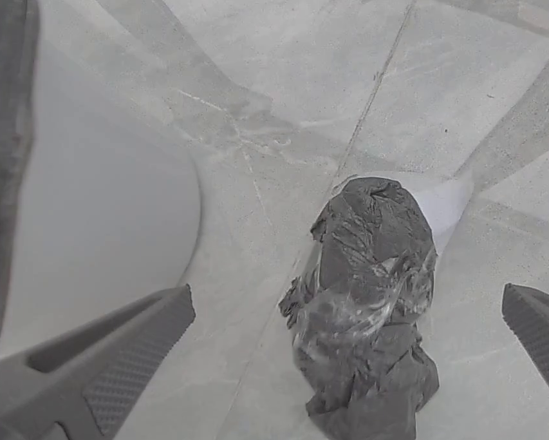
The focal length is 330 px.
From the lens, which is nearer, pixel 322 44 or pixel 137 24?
pixel 322 44

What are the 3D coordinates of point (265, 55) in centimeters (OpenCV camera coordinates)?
(-1.2, -14.7, 28.1)

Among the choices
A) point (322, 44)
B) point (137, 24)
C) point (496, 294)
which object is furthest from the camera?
point (137, 24)

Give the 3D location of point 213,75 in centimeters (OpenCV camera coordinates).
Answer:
(-6.1, -13.1, 29.7)

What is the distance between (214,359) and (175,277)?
2.87 inches

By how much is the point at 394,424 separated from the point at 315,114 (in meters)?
0.219

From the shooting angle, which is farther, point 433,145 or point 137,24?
point 137,24

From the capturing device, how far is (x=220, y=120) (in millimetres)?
290

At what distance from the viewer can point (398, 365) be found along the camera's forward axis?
0.162m

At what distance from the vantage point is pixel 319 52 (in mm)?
264

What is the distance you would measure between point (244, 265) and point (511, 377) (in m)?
0.217

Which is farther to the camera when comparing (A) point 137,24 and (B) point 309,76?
(A) point 137,24

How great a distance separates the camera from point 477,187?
21.8 cm

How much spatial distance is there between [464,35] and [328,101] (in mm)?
134

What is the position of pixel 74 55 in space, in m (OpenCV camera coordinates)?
(-0.261, -0.186, 0.365)

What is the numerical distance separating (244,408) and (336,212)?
0.186 meters

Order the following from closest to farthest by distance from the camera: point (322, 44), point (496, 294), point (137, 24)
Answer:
point (496, 294) → point (322, 44) → point (137, 24)

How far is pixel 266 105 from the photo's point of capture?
277 millimetres

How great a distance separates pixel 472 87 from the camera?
221mm

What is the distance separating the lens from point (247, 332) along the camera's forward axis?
26.9cm

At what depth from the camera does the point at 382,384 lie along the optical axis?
160 mm

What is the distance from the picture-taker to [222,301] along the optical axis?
0.277m

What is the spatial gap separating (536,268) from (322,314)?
0.532 feet
